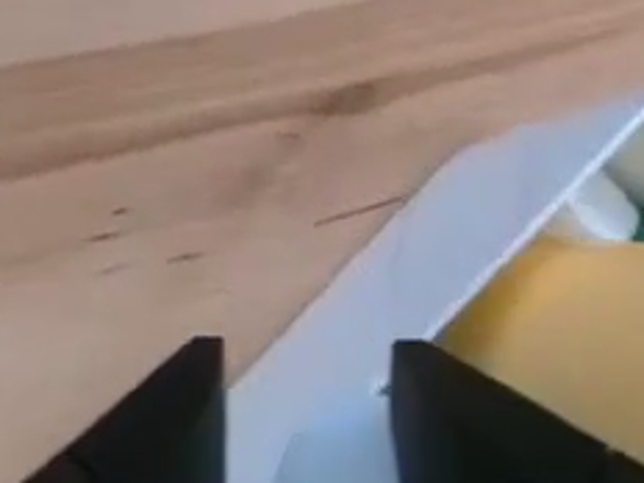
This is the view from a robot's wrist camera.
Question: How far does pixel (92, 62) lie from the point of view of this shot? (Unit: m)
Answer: 0.20 metres

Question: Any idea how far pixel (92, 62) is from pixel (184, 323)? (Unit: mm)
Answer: 66 millimetres

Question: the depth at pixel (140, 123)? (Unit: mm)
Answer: 209 millimetres

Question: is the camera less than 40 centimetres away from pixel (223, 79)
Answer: yes

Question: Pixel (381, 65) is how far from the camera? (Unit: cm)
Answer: 23 centimetres

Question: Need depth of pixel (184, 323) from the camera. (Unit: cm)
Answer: 22 centimetres

